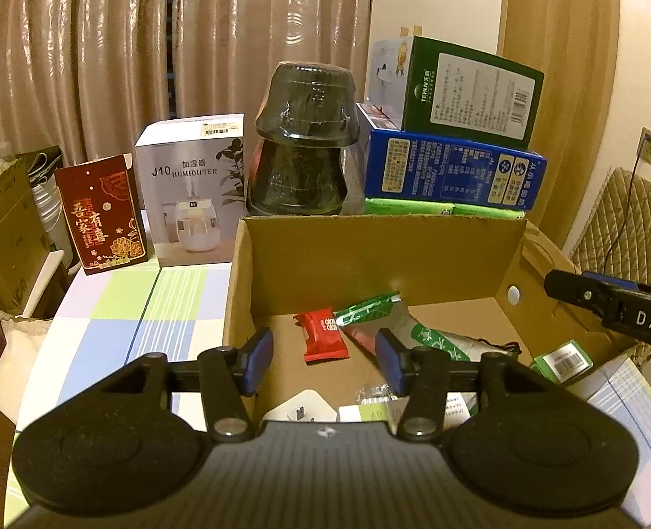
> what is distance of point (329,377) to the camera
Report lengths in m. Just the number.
0.309
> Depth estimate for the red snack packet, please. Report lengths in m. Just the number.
0.328
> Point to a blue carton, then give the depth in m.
(453,172), 0.398 meters
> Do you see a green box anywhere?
Yes.
